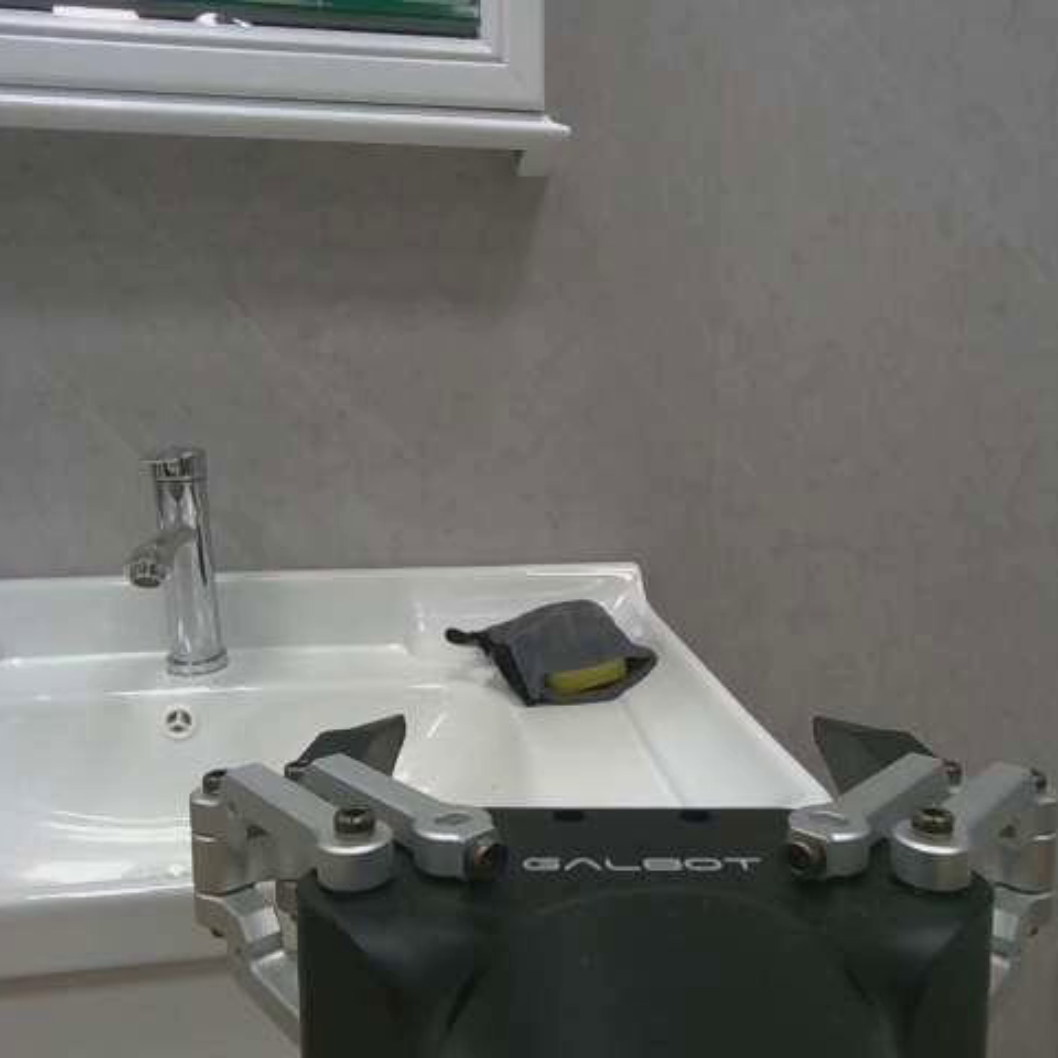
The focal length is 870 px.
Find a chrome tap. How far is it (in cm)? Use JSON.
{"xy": [190, 633], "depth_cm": 72.9}
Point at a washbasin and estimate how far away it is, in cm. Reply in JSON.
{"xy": [42, 750], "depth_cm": 67.2}
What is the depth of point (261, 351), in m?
0.775
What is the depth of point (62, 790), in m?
0.669
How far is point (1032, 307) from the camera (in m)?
0.883
